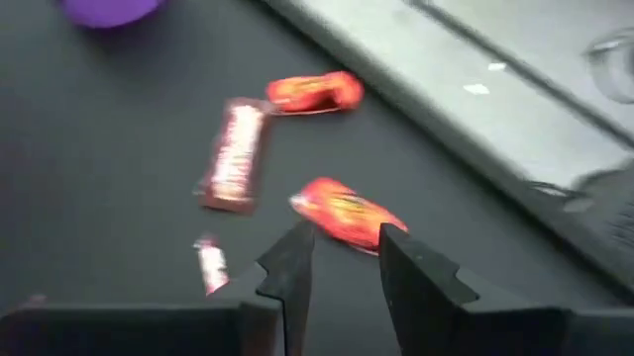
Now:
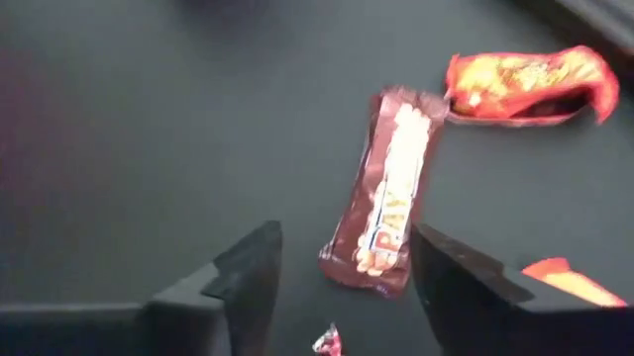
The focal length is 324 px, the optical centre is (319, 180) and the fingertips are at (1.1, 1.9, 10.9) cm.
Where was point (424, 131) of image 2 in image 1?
[258, 118]
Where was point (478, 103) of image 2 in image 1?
[285, 103]
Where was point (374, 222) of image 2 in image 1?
[226, 167]
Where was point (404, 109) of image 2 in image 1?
[245, 107]
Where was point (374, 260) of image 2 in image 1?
[225, 189]
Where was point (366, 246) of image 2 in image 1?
[220, 182]
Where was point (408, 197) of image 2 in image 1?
[246, 152]
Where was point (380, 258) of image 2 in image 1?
[230, 188]
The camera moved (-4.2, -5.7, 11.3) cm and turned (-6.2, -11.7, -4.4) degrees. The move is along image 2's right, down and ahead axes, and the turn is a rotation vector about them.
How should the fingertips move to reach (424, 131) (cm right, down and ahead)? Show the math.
Same point in image 1: (258, 118)
Lens distortion: small
Corrected for the turn = (258, 118) rotated by (6.2, 11.7, 4.4) degrees = (330, 80)
Disparity in x = 330 - 424 = -94 px
Pixels from centre = 330 - 319 = 11 px
Depth = (focal length × move right - pixels from centre × move ahead) / disparity = (324 × (-4.2) - 11 × 11.3) / (-94) = (-1360.8 - 124.3) / (-94) = -1485.1 / (-94) = 15.8 cm
Right of the camera = (x - centre x) × depth / focal length = (424 - 319) × 15.8 / 324 = 5.1 cm
Down from the camera = (y - centre y) × depth / focal length = (131 - 180) × 15.8 / 324 = -2.4 cm
Offset = (right, down, depth) - fingertips = (5.1, -2.4, 15.8) - (1.1, 1.9, 10.9) = (4.0, -4.3, 4.9) cm
Between the fingers? no
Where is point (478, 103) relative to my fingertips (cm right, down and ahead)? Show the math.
Same point in image 1: (285, 103)
Lens distortion: small
Corrected for the turn = (285, 103) rotated by (6.2, 11.7, 4.4) degrees = (359, 65)
Disparity in x = 359 - 478 = -119 px
Pixels from centre = 359 - 319 = 40 px
Depth = (focal length × move right - pixels from centre × move ahead) / disparity = (324 × (-4.2) - 40 × 11.3) / (-119) = (-1360.8 - 452) / (-119) = -1812.8 / (-119) = 15.2 cm
Right of the camera ≈ 7.6 cm
Down from the camera ≈ -3.7 cm
Offset = (right, down, depth) - fingertips = (7.6, -3.7, 15.2) - (1.1, 1.9, 10.9) = (6.5, -5.6, 4.3) cm
Between the fingers? no
